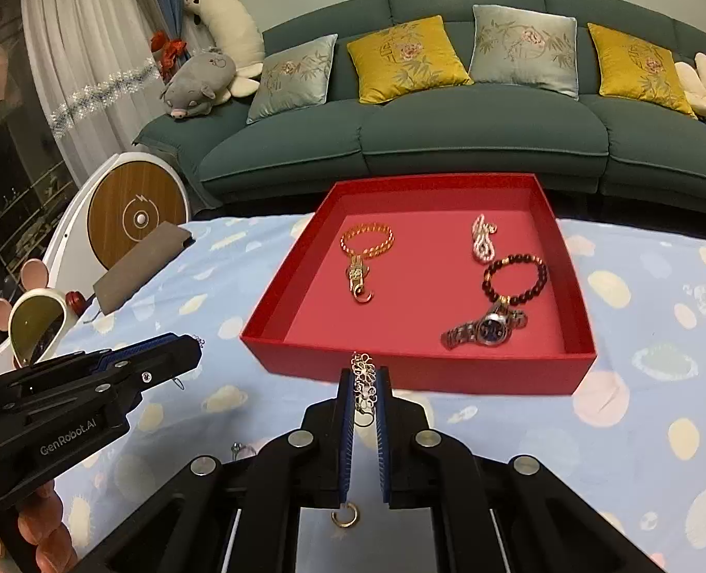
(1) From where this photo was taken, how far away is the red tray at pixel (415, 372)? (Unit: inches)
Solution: about 7.5 inches
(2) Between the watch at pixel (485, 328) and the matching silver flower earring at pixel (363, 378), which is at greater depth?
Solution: the watch
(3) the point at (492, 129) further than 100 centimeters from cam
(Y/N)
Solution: N
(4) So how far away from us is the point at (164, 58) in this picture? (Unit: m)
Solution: about 1.143 meters
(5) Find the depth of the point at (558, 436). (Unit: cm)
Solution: about 15.6 centimeters
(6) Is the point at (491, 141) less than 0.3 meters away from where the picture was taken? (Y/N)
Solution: N
